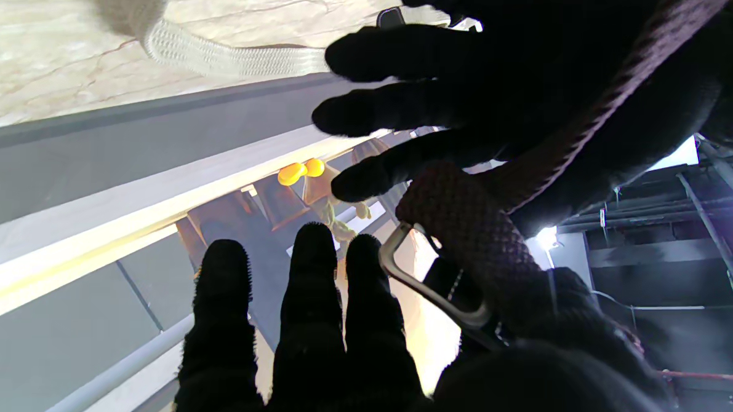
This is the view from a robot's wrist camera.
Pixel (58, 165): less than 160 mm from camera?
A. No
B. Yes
A. No
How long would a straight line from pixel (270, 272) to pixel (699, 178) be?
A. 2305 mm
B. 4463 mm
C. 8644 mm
B. 4463 mm
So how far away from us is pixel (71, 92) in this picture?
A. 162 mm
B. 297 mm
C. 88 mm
B. 297 mm
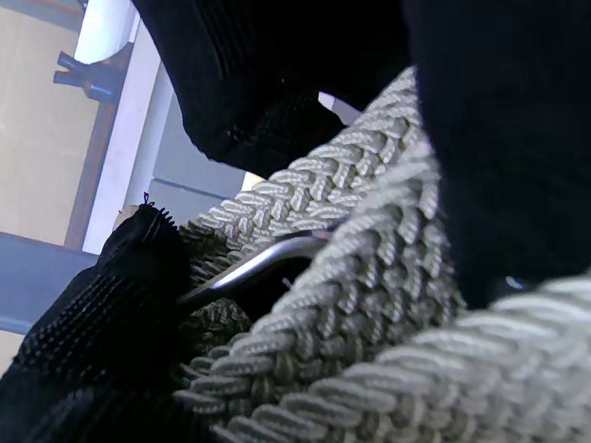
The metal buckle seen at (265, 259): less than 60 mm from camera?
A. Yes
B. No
B. No
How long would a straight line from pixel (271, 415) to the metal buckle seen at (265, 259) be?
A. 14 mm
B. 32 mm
B. 32 mm
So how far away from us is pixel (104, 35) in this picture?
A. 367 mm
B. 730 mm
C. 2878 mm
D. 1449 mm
A. 367 mm
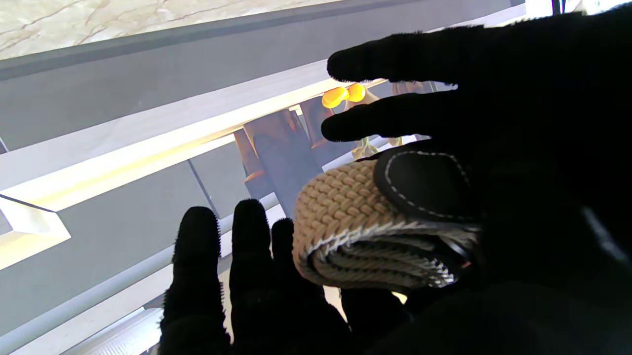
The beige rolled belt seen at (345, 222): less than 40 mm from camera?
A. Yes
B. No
B. No
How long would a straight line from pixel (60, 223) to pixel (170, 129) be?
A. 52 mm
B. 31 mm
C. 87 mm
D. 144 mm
D. 144 mm
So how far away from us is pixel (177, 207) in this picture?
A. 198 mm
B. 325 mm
B. 325 mm
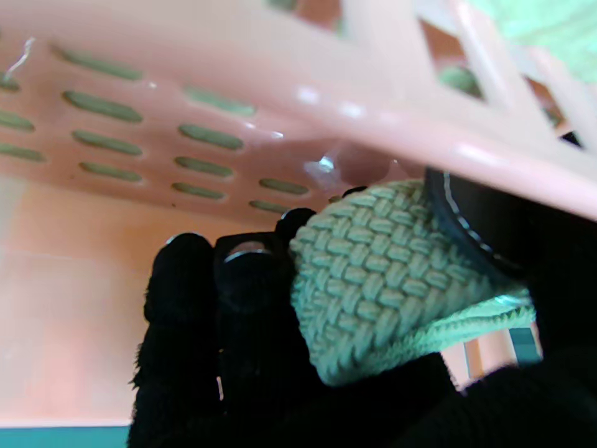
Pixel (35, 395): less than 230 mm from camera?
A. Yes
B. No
A. Yes
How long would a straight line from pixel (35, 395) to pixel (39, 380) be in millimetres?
4 mm
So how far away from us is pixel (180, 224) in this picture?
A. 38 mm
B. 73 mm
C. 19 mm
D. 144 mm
D. 144 mm
